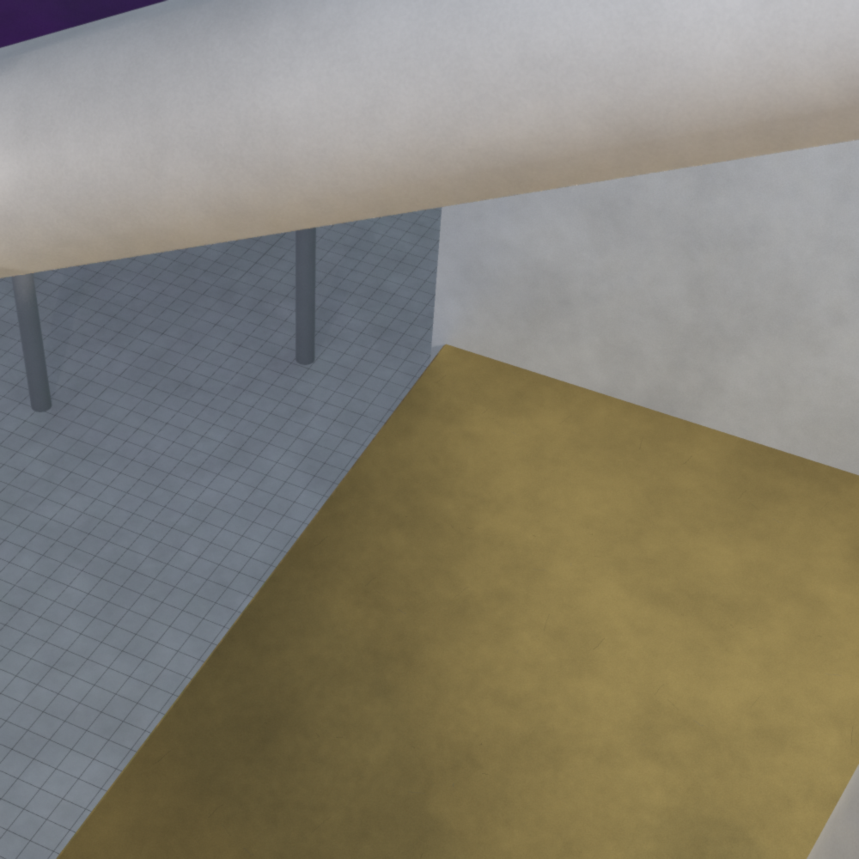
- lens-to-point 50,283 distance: 89 in
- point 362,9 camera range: 12 in
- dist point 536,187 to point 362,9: 2 in
